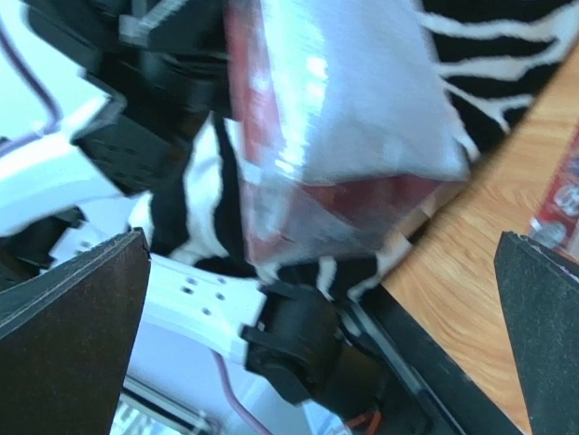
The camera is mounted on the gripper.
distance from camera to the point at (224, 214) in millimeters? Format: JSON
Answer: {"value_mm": 693}
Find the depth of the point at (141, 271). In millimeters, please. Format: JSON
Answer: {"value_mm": 150}
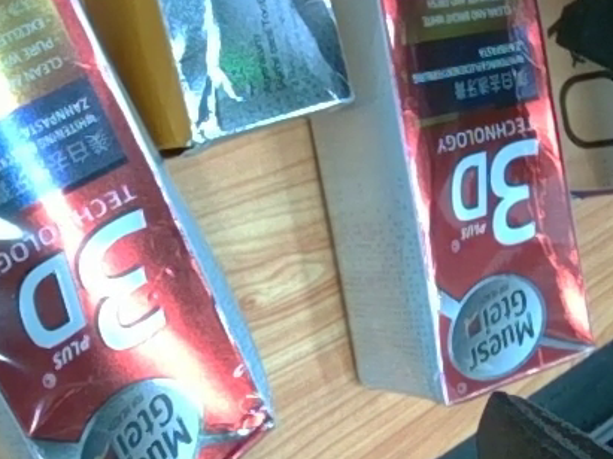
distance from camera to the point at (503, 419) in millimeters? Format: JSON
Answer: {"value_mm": 141}
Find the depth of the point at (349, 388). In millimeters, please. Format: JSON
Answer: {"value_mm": 290}
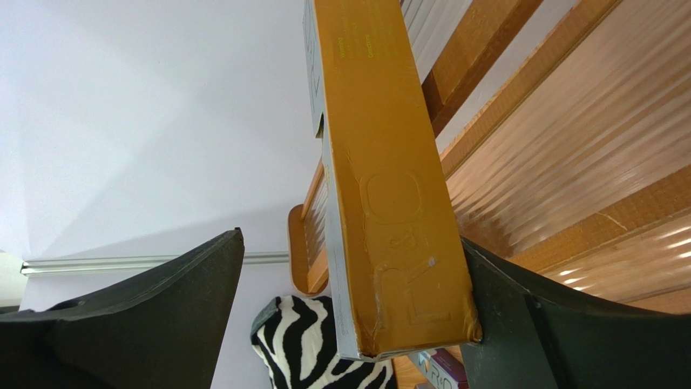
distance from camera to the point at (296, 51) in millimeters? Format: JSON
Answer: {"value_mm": 416}
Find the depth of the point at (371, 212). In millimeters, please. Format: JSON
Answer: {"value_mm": 111}
